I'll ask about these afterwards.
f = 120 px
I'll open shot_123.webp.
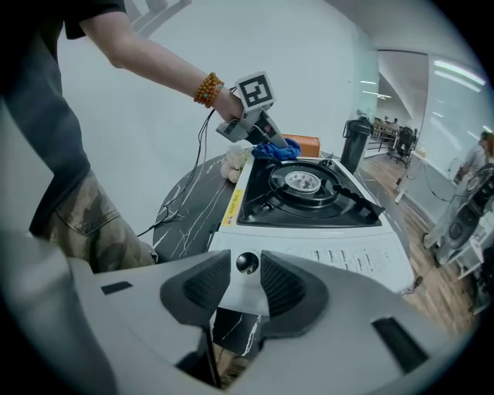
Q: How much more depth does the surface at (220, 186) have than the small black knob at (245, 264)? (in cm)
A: 26.7 centimeters
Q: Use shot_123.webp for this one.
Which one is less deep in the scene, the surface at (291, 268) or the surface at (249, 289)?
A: the surface at (291, 268)
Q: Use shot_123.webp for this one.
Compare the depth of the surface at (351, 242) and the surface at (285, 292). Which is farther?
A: the surface at (351, 242)
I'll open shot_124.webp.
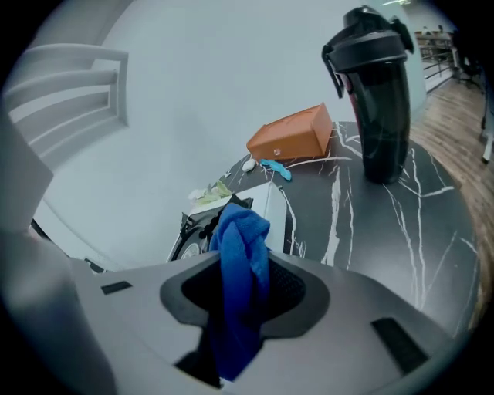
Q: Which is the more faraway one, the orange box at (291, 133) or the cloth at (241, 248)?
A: the orange box
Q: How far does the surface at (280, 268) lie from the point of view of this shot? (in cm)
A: 7.4 centimeters
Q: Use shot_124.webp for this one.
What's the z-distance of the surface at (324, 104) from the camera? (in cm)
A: 24.0 centimeters
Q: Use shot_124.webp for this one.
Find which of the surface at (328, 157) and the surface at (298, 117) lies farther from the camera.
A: the surface at (298, 117)
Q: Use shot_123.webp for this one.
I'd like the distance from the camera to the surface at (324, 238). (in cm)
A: 11.6 centimeters
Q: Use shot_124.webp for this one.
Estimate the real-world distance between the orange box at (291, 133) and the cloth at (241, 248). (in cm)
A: 28.2 centimeters
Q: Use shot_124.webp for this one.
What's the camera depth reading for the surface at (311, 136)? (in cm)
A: 21.8 centimeters
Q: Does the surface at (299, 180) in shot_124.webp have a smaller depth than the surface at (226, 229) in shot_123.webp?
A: no
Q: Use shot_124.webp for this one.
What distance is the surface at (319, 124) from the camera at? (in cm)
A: 22.1 centimeters
